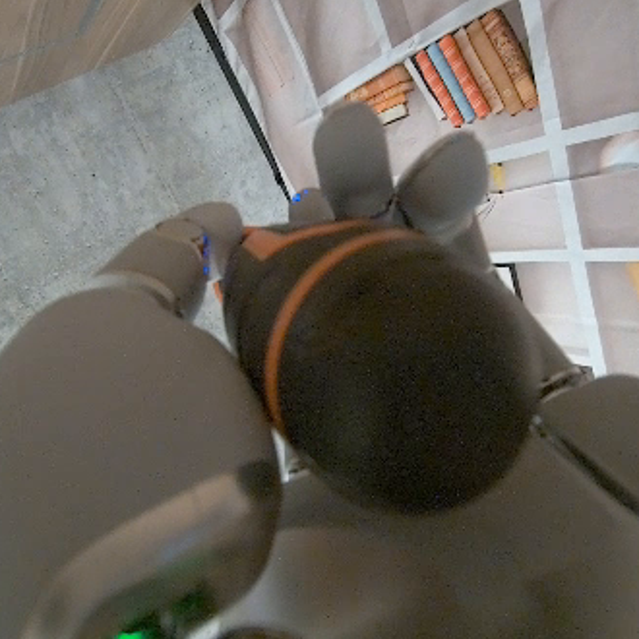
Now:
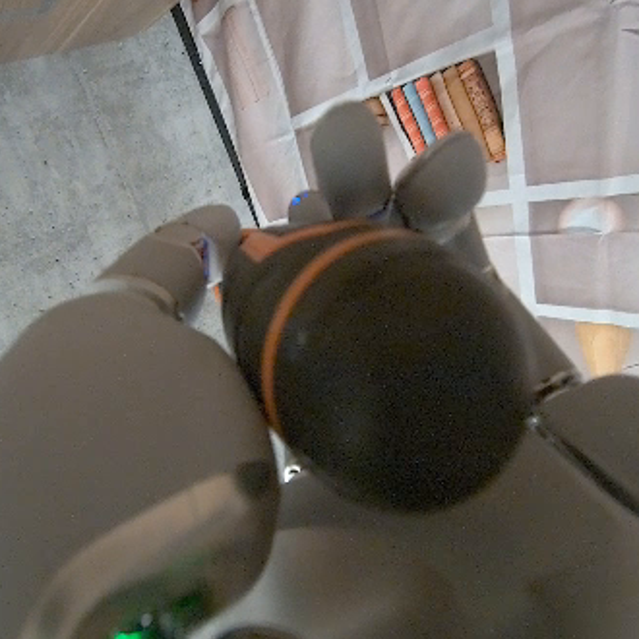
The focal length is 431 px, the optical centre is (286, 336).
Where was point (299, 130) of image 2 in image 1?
[325, 109]
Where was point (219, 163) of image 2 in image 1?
[251, 153]
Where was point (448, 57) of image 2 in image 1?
[470, 11]
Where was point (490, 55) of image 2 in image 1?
[514, 1]
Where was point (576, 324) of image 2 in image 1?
[627, 265]
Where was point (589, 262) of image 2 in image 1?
[636, 198]
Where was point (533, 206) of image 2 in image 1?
[571, 149]
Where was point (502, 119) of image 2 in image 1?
[531, 65]
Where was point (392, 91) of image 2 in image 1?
[415, 55]
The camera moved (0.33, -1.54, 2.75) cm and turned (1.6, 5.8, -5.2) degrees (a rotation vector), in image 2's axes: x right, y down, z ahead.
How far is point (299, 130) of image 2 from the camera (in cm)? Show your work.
In image 1: (325, 109)
Lens distortion: small, but non-square pixels can throw off triangulation
Depth by eye ≈ 73.0 cm
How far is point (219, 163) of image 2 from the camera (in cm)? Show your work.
In image 1: (251, 153)
Lens distortion: small, but non-square pixels can throw off triangulation
Depth by eye ≈ 103.0 cm
